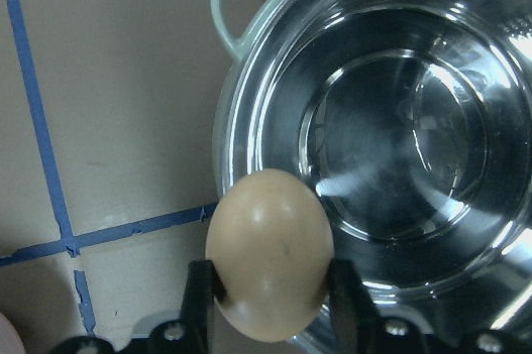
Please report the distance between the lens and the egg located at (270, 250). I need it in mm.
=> 141 millimetres
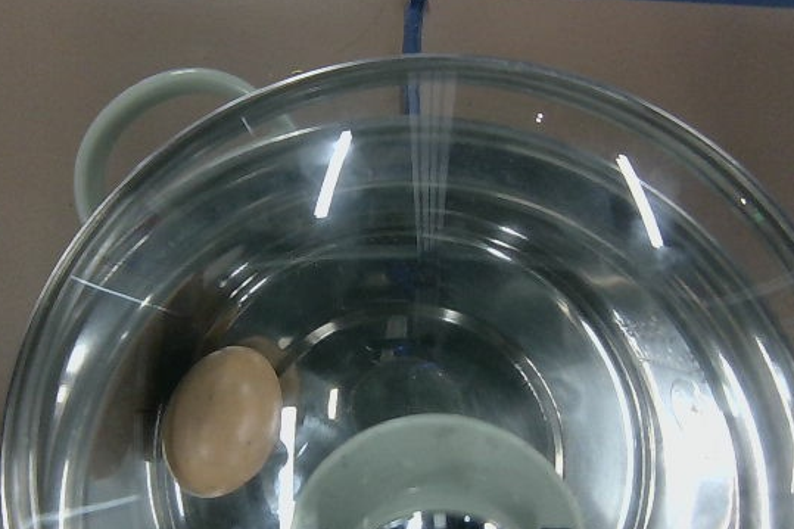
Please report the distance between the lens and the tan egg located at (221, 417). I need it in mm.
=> 245 millimetres
